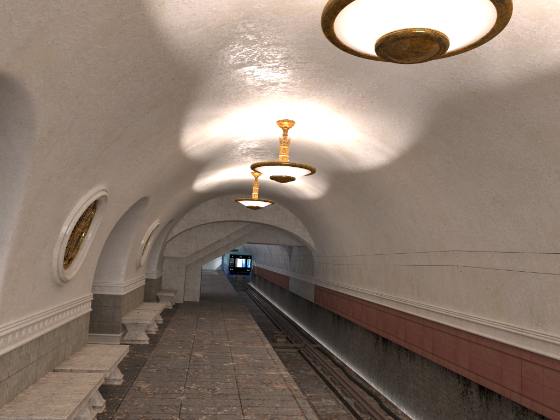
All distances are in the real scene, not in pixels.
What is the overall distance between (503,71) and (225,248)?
15665 mm

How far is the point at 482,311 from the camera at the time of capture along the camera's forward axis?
6876mm

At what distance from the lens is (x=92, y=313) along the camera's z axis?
9702 mm

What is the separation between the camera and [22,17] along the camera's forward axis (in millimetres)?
2424

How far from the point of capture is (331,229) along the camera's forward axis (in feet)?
45.7

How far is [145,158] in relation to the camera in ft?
21.2

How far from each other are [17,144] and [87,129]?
770mm

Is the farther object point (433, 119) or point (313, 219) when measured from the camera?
point (313, 219)

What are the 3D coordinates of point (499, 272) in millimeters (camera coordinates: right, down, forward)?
(2900, 820, 6405)

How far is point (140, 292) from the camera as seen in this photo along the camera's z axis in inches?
490

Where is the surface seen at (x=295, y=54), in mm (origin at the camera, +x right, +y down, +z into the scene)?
(159, -1582, 4950)

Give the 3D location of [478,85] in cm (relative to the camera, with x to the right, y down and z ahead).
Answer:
(190, -120, 464)

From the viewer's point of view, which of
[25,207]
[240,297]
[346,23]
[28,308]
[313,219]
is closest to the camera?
[346,23]

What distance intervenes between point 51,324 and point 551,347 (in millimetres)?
5604

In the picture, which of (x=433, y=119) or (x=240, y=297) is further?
(x=240, y=297)

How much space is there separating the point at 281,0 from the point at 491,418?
609 centimetres

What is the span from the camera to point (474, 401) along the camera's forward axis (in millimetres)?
7119

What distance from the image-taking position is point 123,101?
14.1 feet

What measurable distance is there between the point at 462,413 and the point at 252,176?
773cm

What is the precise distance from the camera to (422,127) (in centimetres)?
604

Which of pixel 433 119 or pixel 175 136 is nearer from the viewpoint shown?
pixel 433 119

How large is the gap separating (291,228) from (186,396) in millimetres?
10865

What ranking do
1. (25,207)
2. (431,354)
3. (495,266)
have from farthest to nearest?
(431,354) → (495,266) → (25,207)
